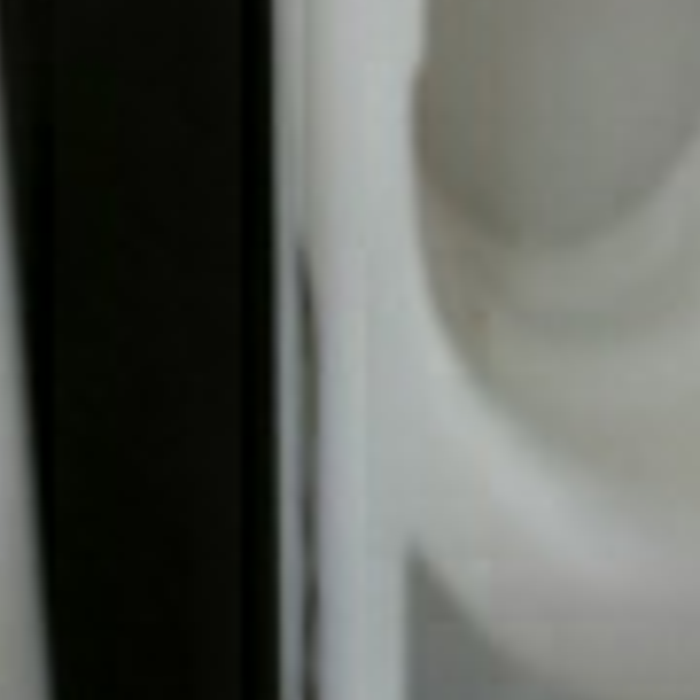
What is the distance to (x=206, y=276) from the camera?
0.114m

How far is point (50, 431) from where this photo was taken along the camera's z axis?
11.1 centimetres

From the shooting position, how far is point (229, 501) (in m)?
0.118

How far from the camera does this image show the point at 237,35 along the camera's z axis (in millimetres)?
112

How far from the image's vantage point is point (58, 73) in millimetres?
107

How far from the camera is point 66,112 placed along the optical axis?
108 mm
